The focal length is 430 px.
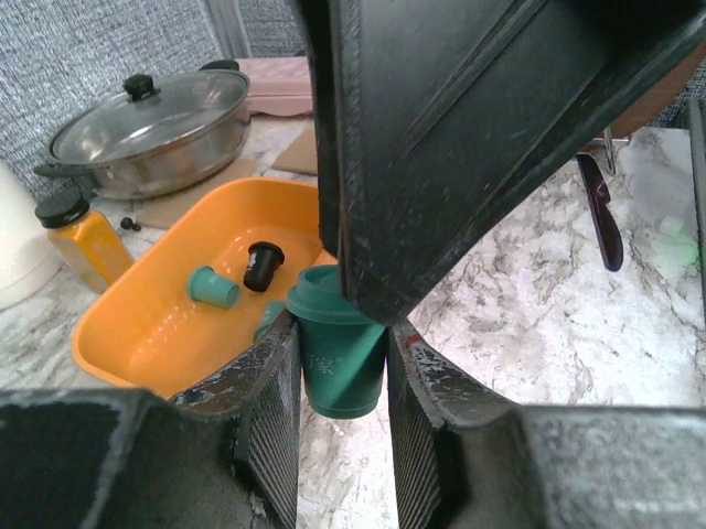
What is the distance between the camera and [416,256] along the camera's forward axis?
88 mm

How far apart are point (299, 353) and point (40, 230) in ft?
1.527

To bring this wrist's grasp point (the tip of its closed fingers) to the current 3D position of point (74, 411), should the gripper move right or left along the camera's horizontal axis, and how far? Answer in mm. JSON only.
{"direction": "left", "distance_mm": 16}

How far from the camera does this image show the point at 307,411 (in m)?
0.330

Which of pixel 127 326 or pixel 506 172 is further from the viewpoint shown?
pixel 127 326

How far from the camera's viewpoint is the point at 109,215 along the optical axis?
55.7cm

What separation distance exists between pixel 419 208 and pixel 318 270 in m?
0.063

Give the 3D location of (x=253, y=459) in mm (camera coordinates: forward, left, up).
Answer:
(69, 16, -31)

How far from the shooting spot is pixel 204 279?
40.1 cm

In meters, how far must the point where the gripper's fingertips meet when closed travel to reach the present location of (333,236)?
0.028

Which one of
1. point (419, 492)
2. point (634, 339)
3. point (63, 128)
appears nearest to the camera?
point (419, 492)

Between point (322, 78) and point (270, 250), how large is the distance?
0.294 meters

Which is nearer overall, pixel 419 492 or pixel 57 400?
pixel 57 400

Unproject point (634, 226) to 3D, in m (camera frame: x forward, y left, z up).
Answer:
(0.422, -0.278, 0.039)

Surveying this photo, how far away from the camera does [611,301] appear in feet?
1.196

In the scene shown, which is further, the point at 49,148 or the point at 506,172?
the point at 49,148

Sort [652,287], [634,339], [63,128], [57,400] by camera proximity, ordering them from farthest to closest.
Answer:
1. [63,128]
2. [652,287]
3. [634,339]
4. [57,400]

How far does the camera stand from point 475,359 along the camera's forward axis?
0.343 metres

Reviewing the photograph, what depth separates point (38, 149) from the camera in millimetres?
585

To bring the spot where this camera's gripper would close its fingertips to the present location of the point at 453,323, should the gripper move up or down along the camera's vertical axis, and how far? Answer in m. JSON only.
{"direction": "down", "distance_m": 0.031}

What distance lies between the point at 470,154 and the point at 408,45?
0.91 inches

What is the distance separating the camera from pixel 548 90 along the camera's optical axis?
8.2 cm

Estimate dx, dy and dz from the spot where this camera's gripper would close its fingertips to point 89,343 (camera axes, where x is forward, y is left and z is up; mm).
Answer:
(182, 197, -42)

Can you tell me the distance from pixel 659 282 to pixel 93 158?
27.19 inches

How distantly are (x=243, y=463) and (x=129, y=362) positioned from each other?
359mm

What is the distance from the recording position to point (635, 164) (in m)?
0.490

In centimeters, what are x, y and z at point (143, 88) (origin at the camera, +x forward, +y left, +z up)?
(54.2, 26.4, 22.5)
